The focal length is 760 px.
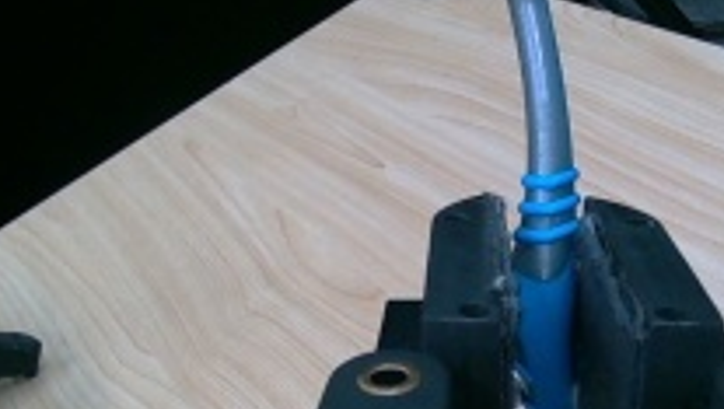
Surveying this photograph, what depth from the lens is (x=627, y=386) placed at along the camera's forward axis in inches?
2.98

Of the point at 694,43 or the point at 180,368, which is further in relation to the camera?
the point at 694,43

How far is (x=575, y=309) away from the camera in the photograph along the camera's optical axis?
0.313ft

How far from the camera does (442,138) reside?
16.79 inches

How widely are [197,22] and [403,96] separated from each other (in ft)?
1.065

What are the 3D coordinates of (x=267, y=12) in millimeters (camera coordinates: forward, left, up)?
(758, 87, 184)

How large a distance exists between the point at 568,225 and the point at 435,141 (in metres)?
0.334

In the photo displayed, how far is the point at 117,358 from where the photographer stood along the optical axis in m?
0.384

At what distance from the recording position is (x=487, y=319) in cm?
7.7

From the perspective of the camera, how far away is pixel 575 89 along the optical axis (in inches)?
16.44

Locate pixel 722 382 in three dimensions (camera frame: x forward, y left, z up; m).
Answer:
(0.068, -0.034, -0.017)

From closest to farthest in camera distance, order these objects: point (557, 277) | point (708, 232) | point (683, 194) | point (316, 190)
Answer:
point (557, 277), point (708, 232), point (683, 194), point (316, 190)

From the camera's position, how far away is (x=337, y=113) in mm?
478

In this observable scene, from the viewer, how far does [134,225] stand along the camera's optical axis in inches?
18.14

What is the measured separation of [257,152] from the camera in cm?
47.4

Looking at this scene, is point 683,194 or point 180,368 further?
point 180,368

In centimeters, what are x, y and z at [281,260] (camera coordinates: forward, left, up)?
(39.5, 3.9, -2.9)

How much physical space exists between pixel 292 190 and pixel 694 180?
0.708 feet

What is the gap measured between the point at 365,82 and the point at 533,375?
412mm

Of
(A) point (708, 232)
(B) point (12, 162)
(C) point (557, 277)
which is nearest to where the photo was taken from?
(C) point (557, 277)

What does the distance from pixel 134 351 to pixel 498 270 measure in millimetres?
328

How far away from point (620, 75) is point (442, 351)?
37.2cm

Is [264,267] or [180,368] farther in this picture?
[264,267]
